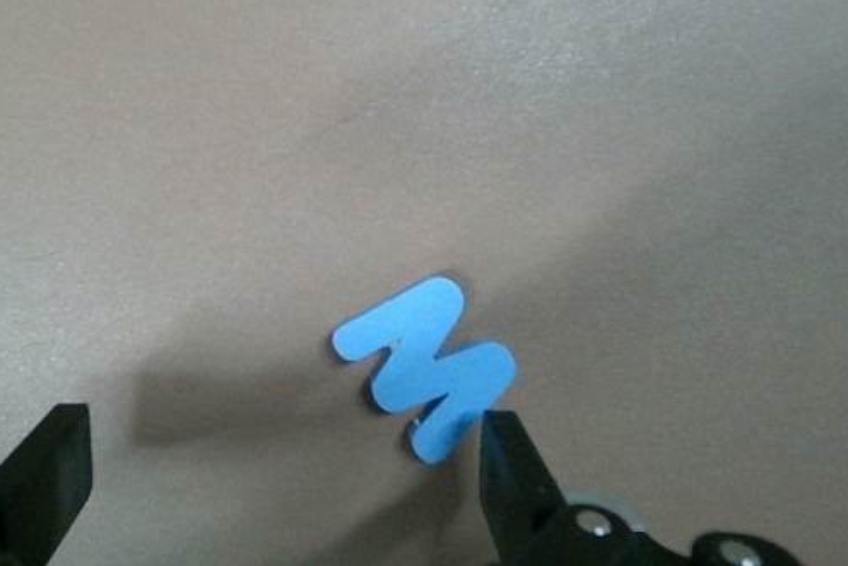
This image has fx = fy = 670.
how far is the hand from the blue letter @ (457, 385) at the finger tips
The fingertips are 4.5 centimeters from the blue letter @ (457, 385).
